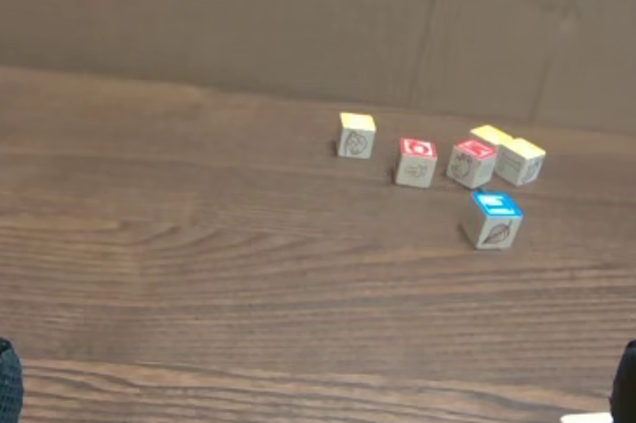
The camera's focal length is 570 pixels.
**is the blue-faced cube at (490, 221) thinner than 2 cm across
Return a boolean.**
false

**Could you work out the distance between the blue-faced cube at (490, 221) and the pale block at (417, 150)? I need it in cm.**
9.7 cm

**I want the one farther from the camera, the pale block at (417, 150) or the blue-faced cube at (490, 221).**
the pale block

